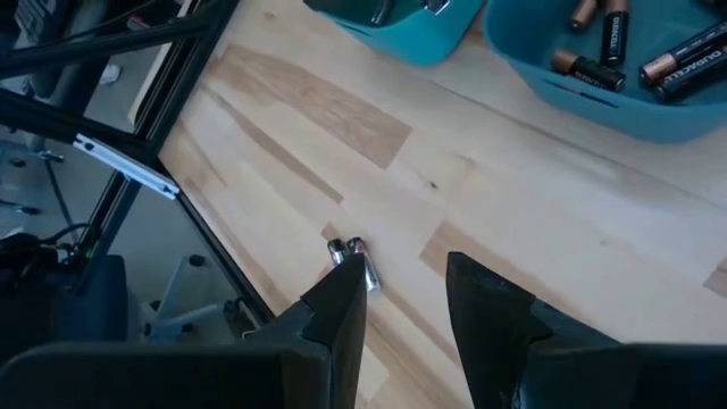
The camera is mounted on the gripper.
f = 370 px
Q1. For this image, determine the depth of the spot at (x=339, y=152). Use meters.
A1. Roughly 0.38 meters from the viewpoint.

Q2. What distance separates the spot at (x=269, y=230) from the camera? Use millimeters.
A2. Roughly 412 millimeters.

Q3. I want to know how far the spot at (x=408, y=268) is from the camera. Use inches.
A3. The camera is 12 inches from the spot at (x=408, y=268).

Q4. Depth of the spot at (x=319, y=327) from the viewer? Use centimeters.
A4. Depth: 6 centimeters.

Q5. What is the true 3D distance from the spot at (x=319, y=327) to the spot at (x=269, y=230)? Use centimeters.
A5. The distance is about 36 centimeters.

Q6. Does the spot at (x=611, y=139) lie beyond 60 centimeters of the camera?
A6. no

